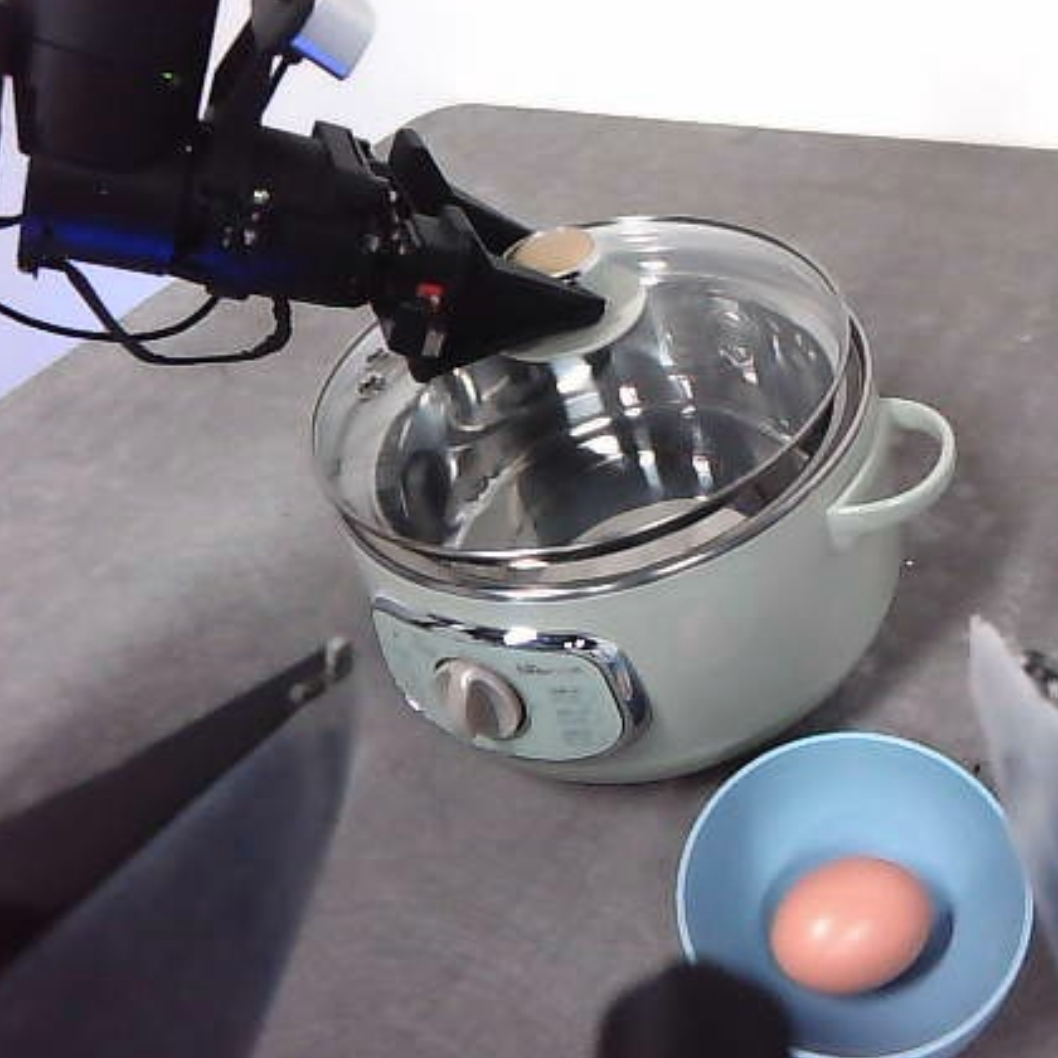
**Suppose the planner mirrors the frame horizontally. Which side, left or right, holds the egg seen at <850, 923>?**
left

**Spin the picture a full turn in its own plane. Which side of the lid seen at <593, 442> is the egg seen at <850, 923> on then, left or right?**
right

**If a waterline drawn on the image rose steadily from its bottom edge, which of the egg seen at <850, 923> or the lid seen at <593, 442> would it reach last?**
the lid

